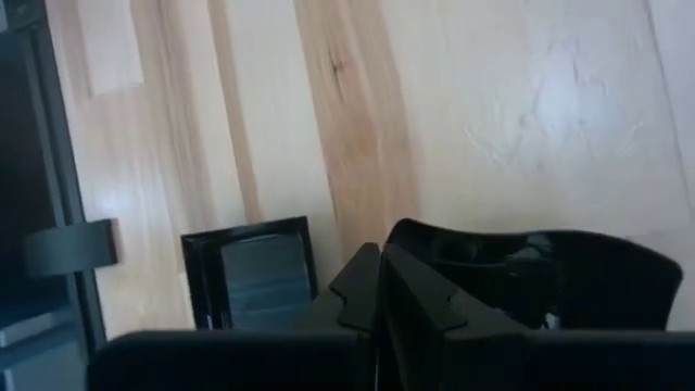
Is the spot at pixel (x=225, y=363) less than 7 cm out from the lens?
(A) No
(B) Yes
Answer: (B)
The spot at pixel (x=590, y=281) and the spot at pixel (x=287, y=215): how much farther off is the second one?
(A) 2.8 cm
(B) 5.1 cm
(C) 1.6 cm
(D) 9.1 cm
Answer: (B)
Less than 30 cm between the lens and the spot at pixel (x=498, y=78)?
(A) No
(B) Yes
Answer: (B)
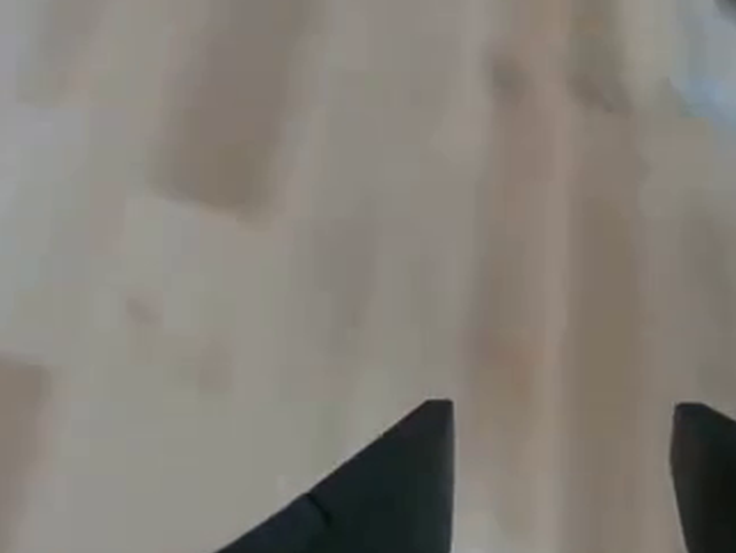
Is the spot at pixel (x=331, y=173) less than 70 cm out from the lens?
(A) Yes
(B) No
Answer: (A)
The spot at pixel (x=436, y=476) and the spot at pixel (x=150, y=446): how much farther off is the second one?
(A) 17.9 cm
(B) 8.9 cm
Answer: (A)
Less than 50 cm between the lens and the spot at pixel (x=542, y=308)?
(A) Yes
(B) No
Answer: (A)
